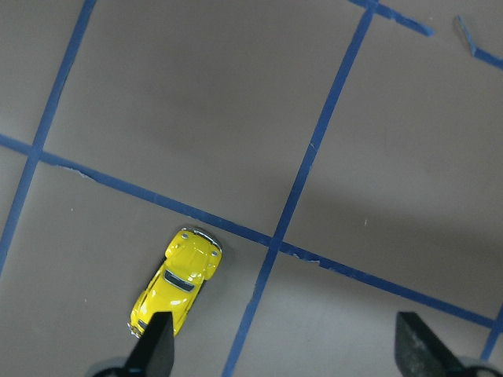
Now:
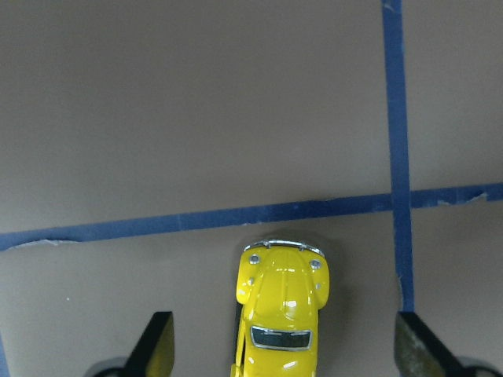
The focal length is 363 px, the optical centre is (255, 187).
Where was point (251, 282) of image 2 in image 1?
[177, 247]
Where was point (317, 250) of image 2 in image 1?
[220, 248]
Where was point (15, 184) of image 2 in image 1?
[78, 135]
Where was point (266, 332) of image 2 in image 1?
[171, 275]
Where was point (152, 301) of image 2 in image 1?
[117, 233]
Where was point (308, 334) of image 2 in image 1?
[193, 286]
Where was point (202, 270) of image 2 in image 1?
[154, 230]
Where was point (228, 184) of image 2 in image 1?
[191, 191]
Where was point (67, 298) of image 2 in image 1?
[71, 209]
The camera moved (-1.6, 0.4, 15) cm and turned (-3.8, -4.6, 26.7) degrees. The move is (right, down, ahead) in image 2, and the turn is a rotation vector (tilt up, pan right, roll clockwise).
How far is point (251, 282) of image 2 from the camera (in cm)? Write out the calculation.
Match in image 1: (177, 247)
Lens distortion: small
Corrected for the turn = (177, 247) rotated by (3.8, 4.6, -26.7) degrees = (236, 244)
Shift in y = 244 - 282 = -38 px
Pixels from centre = 244 - 187 = 57 px
Depth = (focal length · move down - pixels from centre · move ahead) / shift = (363 · 0.4 - 57 · 15) / (-38) = (145.2 - 855) / (-38) = -709.8 / (-38) = 18.7 cm
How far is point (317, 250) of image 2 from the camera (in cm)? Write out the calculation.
Match in image 1: (220, 248)
Lens distortion: small
Corrected for the turn = (220, 248) rotated by (3.8, 4.6, -26.7) degrees = (274, 227)
Shift in x = 274 - 317 = -43 px
Pixels from centre = 274 - 255 = 19 px
Depth = (focal length · move right - pixels from centre · move ahead) / shift = (363 · (-1.6) - 19 · 15) / (-43) = (-580.8 - 285) / (-43) = -865.8 / (-43) = 20.1 cm
